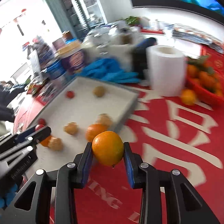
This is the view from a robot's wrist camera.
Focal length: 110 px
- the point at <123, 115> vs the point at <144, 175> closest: The point at <144, 175>.
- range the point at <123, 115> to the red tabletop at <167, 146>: 93 mm.
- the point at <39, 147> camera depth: 210 mm.
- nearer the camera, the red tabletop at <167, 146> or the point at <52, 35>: The red tabletop at <167, 146>.
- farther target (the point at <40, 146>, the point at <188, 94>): The point at <40, 146>.
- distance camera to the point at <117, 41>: 225 mm.
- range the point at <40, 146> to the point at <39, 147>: 5 mm.
